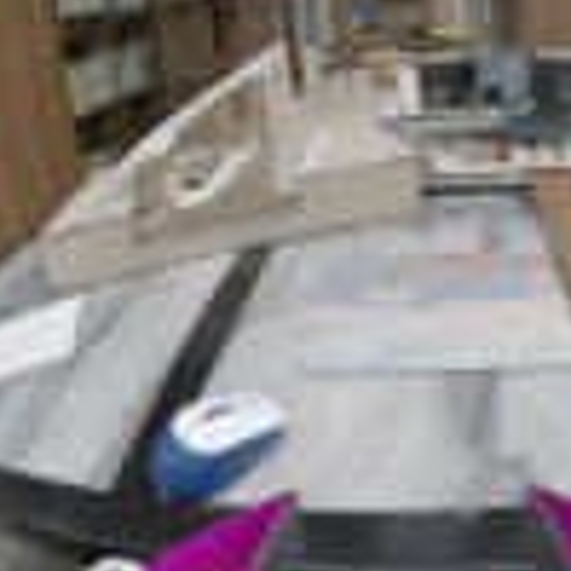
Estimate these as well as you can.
> Measure the straight-line distance from the point at (204, 77) to the point at (533, 325). Use inches.
about 132.8 inches
> Can you tell how far the point at (89, 60) is from the camera (inches)?
about 86.6 inches
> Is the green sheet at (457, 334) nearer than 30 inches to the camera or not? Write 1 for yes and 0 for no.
I can't answer that: there isn't a green sheet in the photo.
> Point to a pale building model, then give the depth in inches.
(262, 175), 25.4 inches
> Range to the grey marbled table at (441, 429) (inches)?
about 13.4 inches
